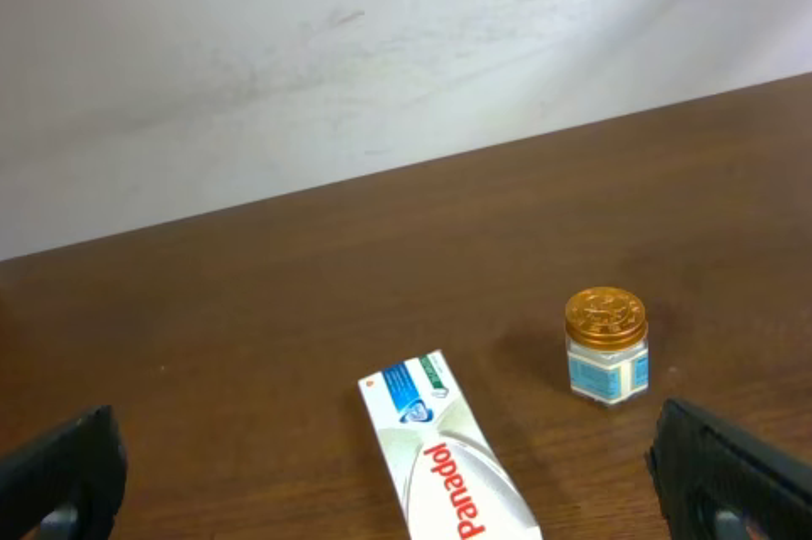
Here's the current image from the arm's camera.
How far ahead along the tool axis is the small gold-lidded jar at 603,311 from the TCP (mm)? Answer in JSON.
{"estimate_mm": 163}
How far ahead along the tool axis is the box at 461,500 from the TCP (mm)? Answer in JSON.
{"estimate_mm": 90}
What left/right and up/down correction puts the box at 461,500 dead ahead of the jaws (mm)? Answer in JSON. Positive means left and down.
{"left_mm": -30, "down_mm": 131}
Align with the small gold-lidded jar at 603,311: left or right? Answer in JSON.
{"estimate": "right"}
